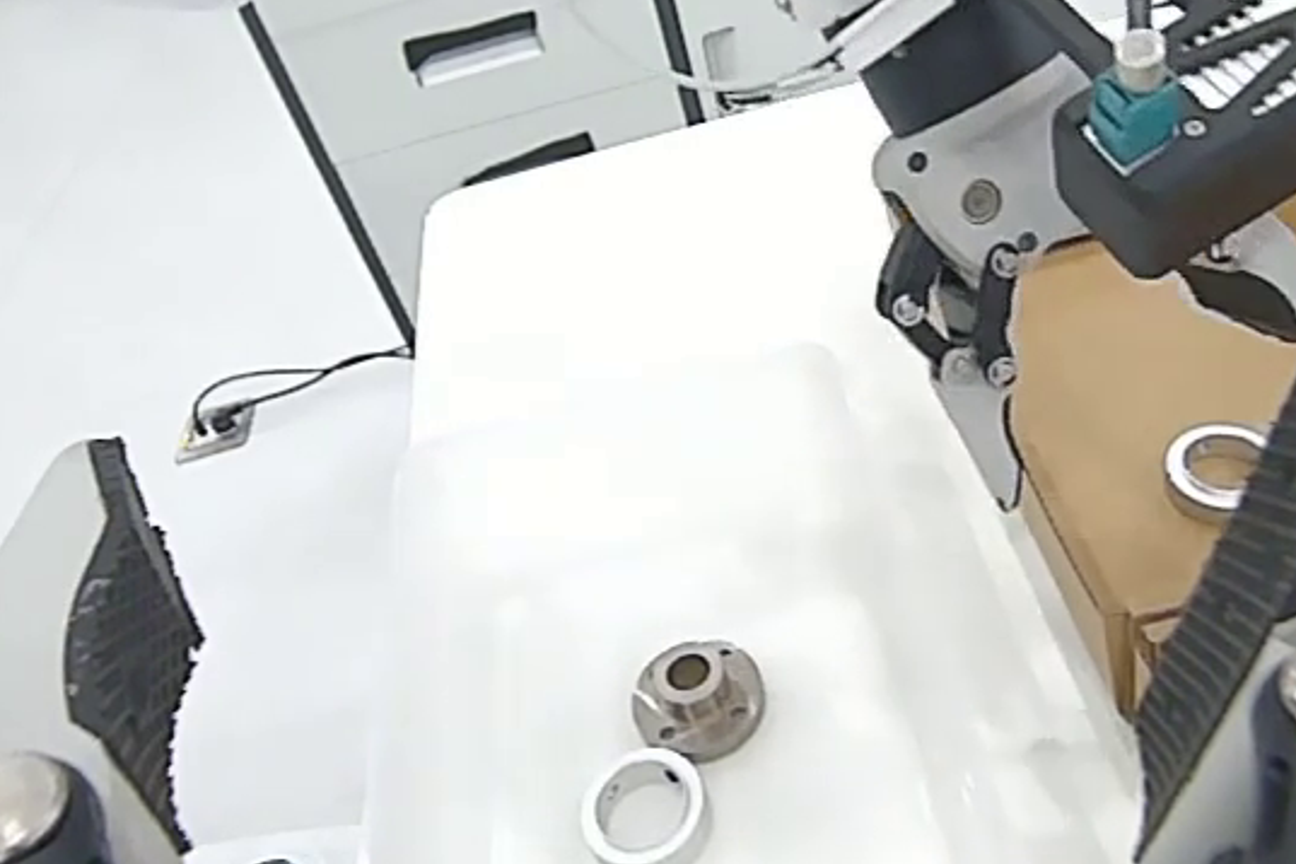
Check whether the width of the hub is under 5 inches.
Options: No | Yes
Yes
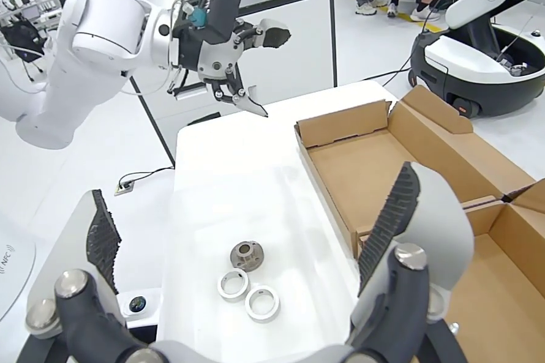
Check whether the width of the flange is under 3.4 inches.
Options: No | Yes
Yes
